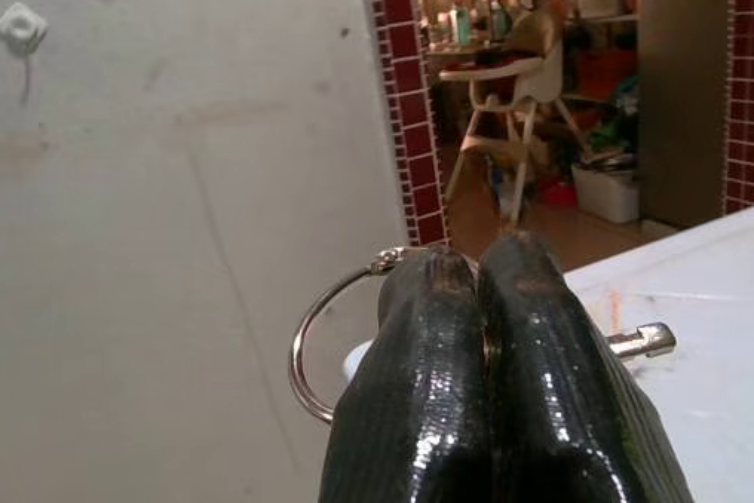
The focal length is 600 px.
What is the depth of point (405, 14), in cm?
89.4
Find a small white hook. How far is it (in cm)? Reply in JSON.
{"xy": [20, 28], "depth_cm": 78.3}
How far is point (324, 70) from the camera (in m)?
0.898
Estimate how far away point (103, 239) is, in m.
0.847
